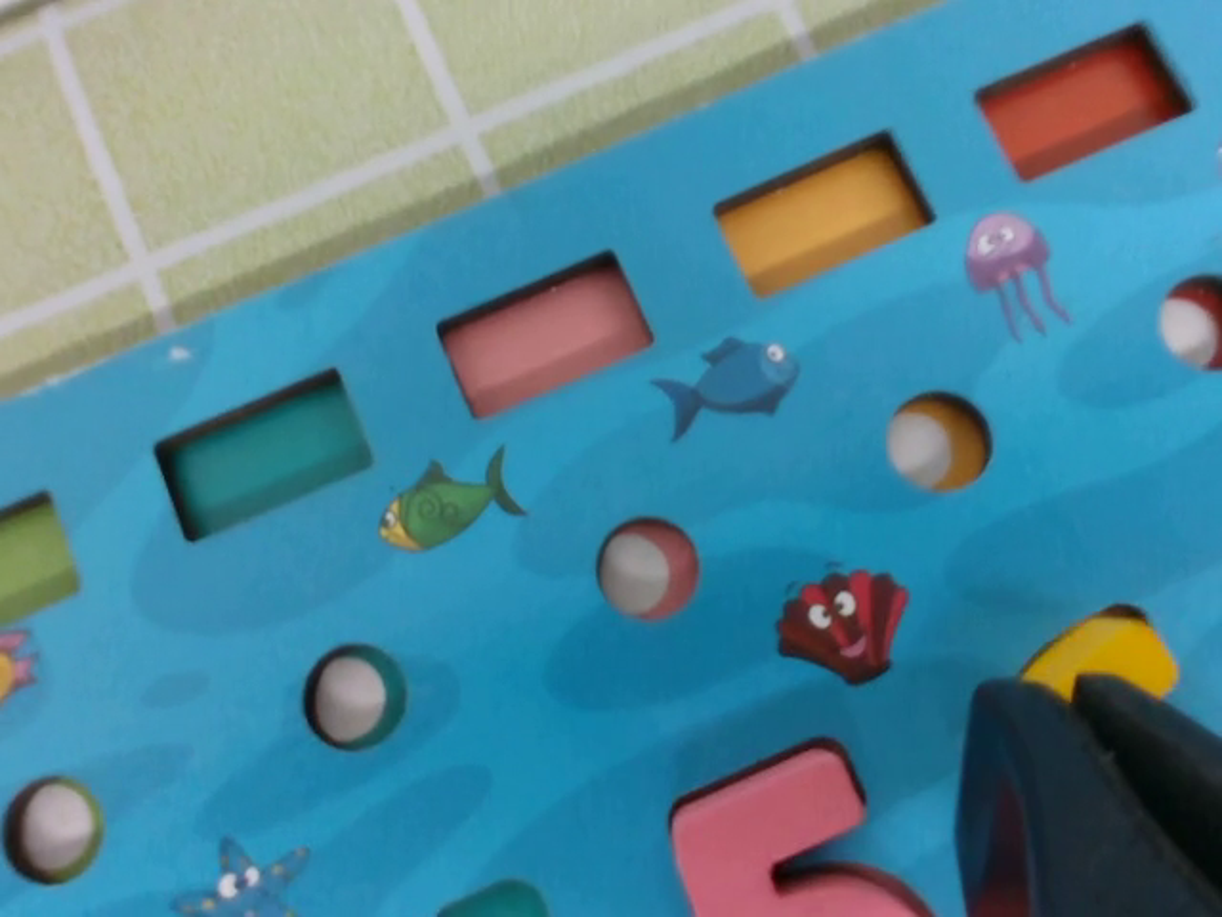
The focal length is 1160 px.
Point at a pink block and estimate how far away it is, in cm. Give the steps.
Position in the image: (579, 325)
Edges: (456, 376), (636, 301)
Apparent size = √((636 − 456)² + (376 − 301)²) = 195 px
Real size ≈ 2.7 cm
Depth = focal length × real size / apparent size = 1160 × 2.7 / 195 = 16.1 cm
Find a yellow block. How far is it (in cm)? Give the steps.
Position in the image: (854, 205)
Edges: (736, 257), (907, 181)
Apparent size = √((907 − 736)² + (257 − 181)²) = 187 px
Real size ≈ 2.6 cm
Depth = focal length × real size / apparent size = 1160 × 2.6 / 187 = 16.1 cm
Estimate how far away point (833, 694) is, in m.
0.145
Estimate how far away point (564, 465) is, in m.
0.152
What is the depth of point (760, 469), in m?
0.151
